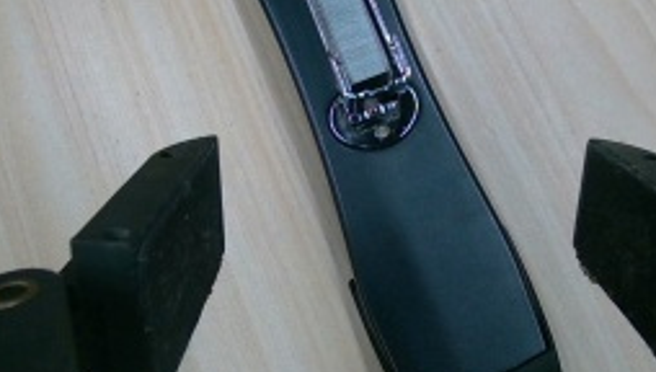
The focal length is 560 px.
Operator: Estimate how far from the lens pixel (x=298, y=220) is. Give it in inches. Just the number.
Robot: 7.2
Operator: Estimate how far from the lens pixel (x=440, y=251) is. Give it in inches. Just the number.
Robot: 6.5
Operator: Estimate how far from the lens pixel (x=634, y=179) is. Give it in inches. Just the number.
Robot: 3.3
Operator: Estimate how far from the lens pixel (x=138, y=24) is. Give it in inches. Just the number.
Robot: 7.7
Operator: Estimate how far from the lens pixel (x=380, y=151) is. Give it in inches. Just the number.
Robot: 6.7
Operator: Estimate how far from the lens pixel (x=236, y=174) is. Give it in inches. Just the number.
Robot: 7.4
